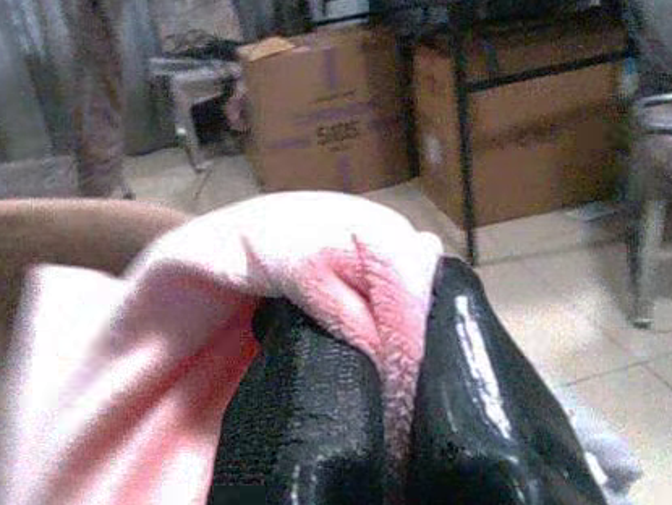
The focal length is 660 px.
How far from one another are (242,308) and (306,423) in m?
0.04

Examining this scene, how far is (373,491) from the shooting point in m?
0.06

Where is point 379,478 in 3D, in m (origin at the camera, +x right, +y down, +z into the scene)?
(0.004, 0.021, 0.063)

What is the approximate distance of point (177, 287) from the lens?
0.328 ft

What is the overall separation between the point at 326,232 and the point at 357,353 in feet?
0.05

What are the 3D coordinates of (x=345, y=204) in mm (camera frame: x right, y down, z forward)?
(1, -6, 84)

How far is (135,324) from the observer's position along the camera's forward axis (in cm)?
10.6

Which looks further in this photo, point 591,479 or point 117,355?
point 117,355

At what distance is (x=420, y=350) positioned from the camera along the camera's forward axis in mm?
69

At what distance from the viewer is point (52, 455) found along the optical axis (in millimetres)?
105

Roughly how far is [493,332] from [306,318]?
20mm

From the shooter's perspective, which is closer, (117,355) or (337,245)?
(337,245)

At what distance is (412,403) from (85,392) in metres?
0.06

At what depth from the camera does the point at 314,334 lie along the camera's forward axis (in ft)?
0.23

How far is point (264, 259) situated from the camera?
78 mm

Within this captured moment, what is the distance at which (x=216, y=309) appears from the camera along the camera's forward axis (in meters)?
0.10

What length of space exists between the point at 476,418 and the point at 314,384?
0.01 meters

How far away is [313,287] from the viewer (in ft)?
0.23

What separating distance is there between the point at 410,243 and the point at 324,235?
0.01 meters

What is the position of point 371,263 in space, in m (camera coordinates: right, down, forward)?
(0.004, 0.001, 0.073)
